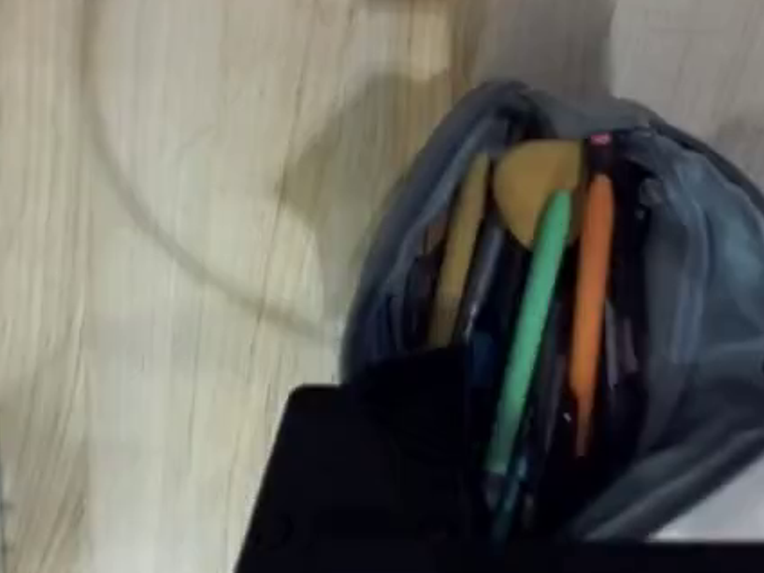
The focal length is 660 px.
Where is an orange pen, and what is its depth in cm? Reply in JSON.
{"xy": [593, 305], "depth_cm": 23.2}
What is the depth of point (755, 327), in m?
0.212
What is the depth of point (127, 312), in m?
0.272
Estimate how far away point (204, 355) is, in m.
0.281
